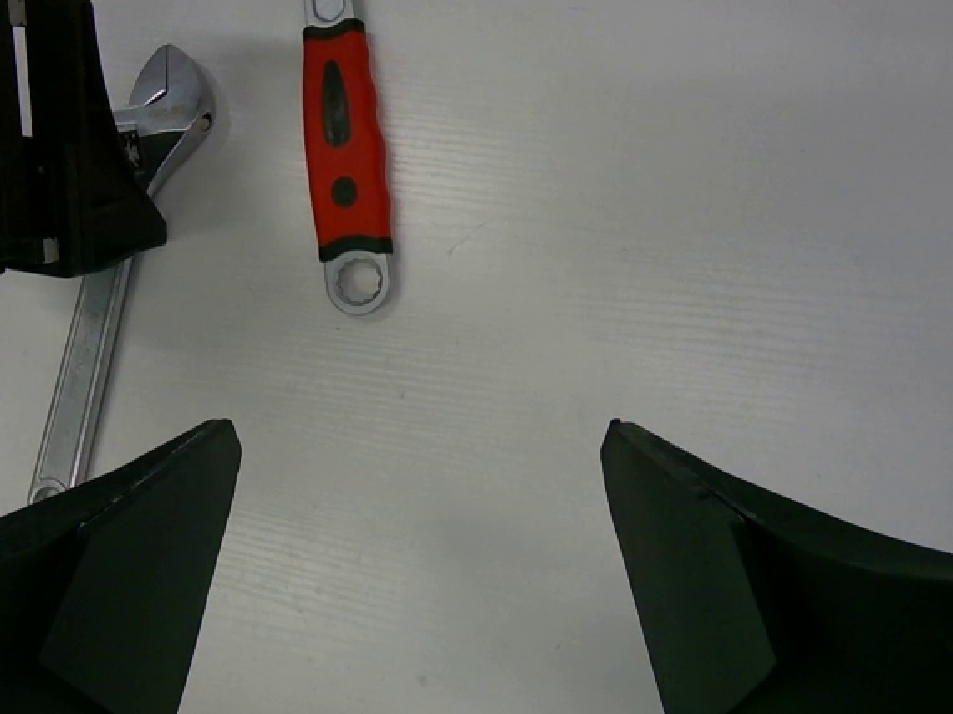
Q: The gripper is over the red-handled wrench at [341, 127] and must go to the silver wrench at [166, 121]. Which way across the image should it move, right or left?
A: Left.
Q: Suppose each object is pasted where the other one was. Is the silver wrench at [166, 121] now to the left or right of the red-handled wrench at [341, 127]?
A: Right.
